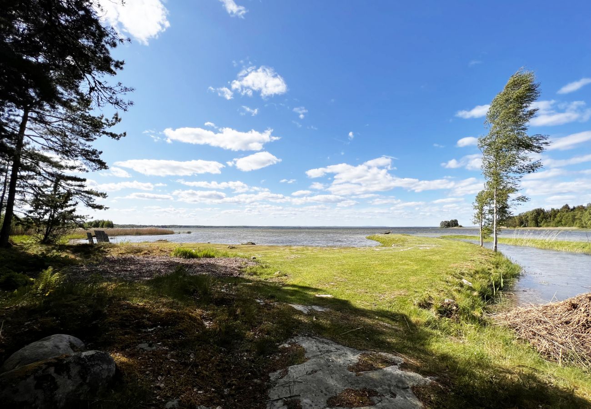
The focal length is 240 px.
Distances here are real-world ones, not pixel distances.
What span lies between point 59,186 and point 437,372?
80.9 ft

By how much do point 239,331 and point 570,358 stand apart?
30.7ft

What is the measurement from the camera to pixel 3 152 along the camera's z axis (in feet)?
41.1

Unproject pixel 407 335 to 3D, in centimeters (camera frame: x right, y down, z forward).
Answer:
(330, 386, 701)

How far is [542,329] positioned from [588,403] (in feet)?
16.4

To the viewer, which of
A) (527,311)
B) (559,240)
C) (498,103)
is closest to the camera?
(527,311)

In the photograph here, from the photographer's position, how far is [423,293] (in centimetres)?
1130

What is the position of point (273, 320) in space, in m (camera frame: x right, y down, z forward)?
(-0.61, 3.23, 6.61)

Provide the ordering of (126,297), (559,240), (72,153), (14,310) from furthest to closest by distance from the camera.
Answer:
(559,240) > (72,153) > (126,297) > (14,310)

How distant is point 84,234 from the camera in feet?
178

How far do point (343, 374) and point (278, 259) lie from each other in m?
18.1

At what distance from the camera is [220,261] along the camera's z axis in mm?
17141

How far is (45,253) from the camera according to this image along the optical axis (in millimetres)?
14047

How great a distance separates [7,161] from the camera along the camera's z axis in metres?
14.8

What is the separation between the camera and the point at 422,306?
10.0m

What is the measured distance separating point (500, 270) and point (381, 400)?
2170 centimetres

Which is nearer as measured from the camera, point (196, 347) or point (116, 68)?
point (196, 347)

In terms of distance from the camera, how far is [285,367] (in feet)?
14.7

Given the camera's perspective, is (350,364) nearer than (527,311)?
Yes

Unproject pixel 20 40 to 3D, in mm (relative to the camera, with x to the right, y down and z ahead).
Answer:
(-8868, -5303, 7652)

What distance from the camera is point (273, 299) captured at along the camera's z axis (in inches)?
354

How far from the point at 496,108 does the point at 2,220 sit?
4980 centimetres
